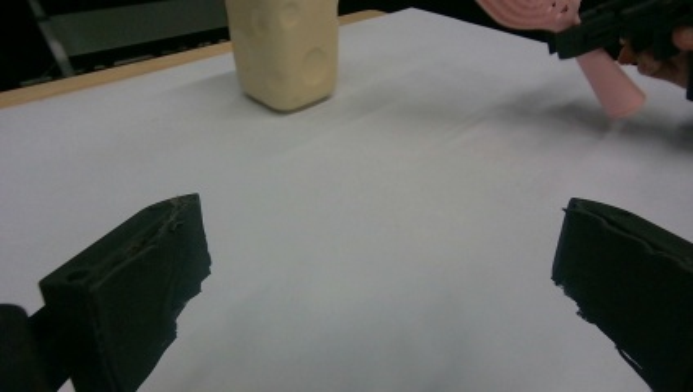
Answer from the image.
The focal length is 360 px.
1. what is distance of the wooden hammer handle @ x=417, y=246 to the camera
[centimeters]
I can't find the wooden hammer handle in this picture.
